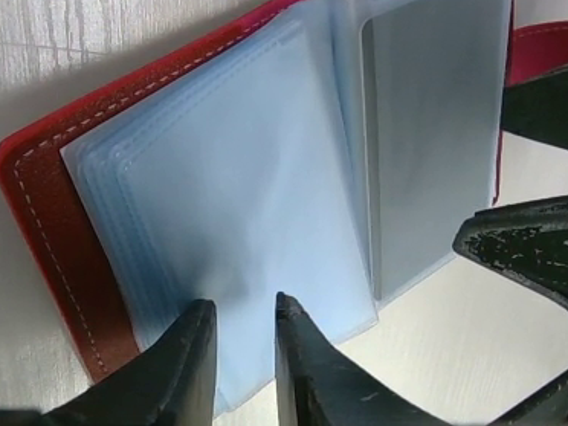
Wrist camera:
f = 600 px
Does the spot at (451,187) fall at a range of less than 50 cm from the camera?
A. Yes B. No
A

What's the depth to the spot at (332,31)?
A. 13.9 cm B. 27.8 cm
A

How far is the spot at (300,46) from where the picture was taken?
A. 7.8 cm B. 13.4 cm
B

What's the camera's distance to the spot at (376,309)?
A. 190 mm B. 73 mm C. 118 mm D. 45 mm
A

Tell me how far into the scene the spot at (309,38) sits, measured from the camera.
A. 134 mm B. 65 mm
A

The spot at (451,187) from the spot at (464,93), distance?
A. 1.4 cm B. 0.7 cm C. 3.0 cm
C

